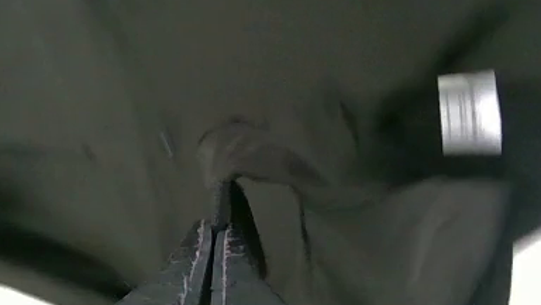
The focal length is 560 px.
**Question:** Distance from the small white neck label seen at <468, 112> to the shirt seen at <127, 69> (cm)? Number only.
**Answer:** 26.9

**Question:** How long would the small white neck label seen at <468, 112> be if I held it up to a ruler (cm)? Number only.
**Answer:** 4.9

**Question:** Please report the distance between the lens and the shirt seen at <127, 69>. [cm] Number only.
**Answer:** 46.2

